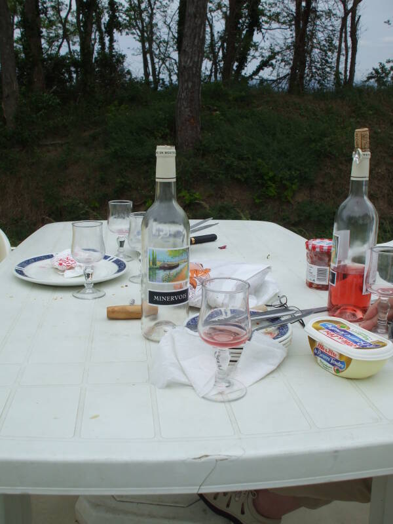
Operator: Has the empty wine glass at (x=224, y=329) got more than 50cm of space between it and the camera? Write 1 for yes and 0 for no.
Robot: 1
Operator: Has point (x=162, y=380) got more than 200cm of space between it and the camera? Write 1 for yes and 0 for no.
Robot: 0
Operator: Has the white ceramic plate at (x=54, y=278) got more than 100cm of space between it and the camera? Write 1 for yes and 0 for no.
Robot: 1
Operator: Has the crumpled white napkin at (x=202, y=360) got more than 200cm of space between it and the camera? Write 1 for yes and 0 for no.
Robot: 0
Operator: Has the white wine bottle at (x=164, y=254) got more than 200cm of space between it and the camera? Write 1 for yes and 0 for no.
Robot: 0
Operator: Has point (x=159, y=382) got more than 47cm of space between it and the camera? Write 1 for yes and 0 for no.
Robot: 1
